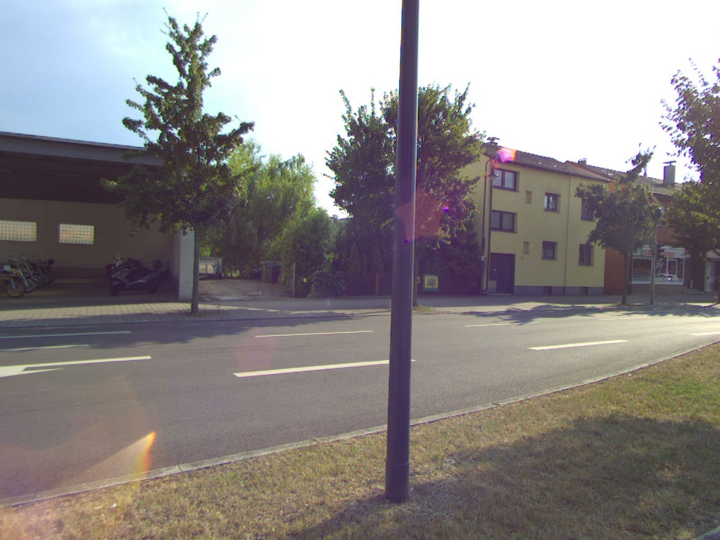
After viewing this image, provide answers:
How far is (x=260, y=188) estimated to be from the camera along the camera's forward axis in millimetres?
27378

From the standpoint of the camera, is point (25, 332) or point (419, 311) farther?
point (419, 311)

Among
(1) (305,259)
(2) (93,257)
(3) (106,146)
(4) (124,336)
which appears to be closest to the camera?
(4) (124,336)

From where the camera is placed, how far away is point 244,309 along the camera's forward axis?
48.6ft

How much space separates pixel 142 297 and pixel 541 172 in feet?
72.4

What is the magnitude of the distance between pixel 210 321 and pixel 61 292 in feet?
27.9

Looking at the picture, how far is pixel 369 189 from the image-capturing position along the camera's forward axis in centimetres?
1657

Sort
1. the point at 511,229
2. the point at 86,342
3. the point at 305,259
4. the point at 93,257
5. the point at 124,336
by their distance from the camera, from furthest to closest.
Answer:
1. the point at 93,257
2. the point at 511,229
3. the point at 305,259
4. the point at 124,336
5. the point at 86,342

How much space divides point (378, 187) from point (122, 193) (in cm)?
813

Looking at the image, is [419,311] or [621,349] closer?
[621,349]

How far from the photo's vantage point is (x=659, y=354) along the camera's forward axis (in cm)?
782

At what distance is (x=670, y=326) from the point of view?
13367 mm

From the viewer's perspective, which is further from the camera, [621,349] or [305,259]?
[305,259]

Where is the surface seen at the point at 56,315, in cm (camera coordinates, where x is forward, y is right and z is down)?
(1223, -776, 112)

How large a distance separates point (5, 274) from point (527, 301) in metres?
20.5

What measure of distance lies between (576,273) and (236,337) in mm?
25408

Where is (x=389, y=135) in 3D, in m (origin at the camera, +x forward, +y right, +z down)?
(2.68, 0.17, -0.73)

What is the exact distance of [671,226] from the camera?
29.6 m

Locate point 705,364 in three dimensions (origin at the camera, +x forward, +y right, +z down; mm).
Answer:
(7208, 5250, 1374)

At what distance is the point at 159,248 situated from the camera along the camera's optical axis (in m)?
34.5

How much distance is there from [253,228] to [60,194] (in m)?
12.5

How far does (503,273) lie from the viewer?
87.7ft

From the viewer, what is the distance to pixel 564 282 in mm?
28976
